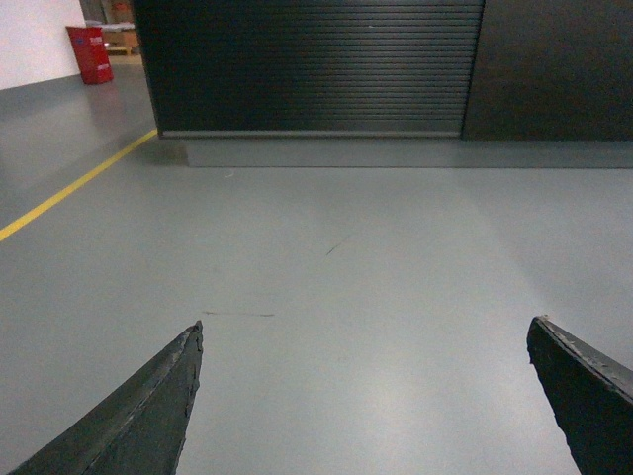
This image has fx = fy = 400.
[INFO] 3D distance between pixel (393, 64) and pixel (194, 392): 6 ft
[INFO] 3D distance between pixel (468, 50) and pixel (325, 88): 2 ft
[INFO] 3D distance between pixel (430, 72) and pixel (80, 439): 6 ft
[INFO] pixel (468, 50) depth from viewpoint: 5 ft
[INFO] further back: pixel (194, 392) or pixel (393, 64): pixel (393, 64)
